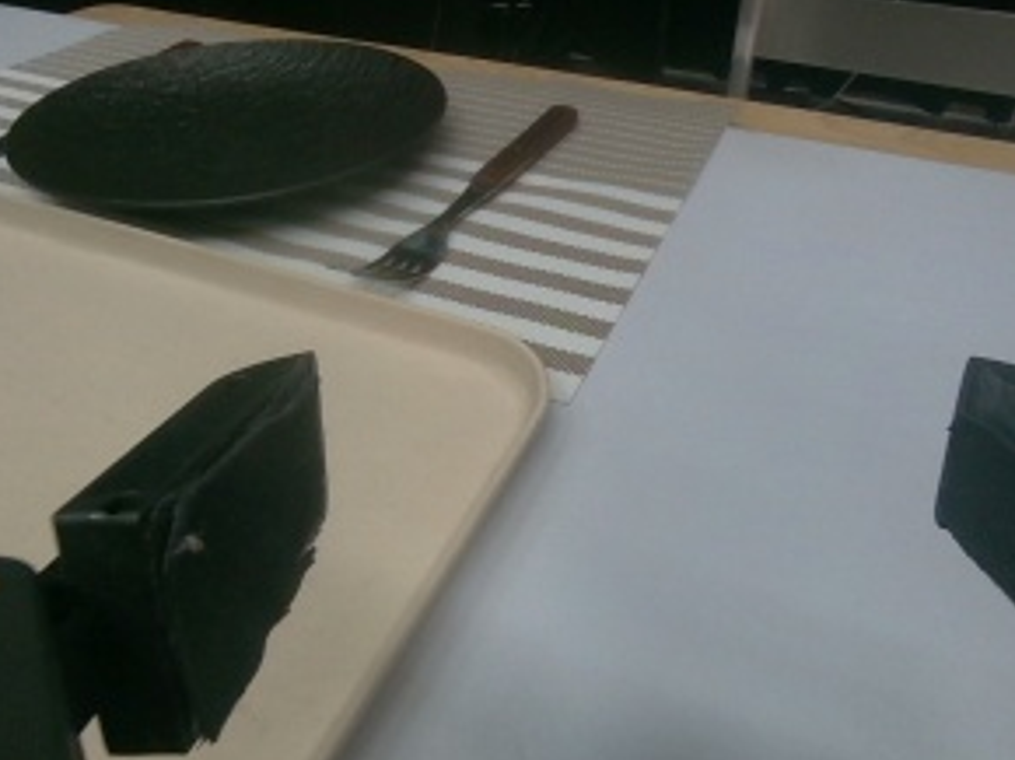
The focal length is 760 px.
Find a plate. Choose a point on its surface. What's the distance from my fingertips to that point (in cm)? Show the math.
Where the fingertips would meet: pixel (615, 401), depth ≈ 11.2 cm
Plate: pixel (239, 120), depth ≈ 40.7 cm
Forward = object depth - fingertip depth = 40.7 - 11.2 = 29.5 cm
Right of the fingertips ≈ -17.8 cm
Down from the fingertips ≈ -13.3 cm
Distance = √(forward² + right² + down²) = √(29.5² + (-17.8)² + (-13.3)²) = 36.9 cm
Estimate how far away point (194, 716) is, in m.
0.065
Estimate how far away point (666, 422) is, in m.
0.246
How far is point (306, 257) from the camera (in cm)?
31.8
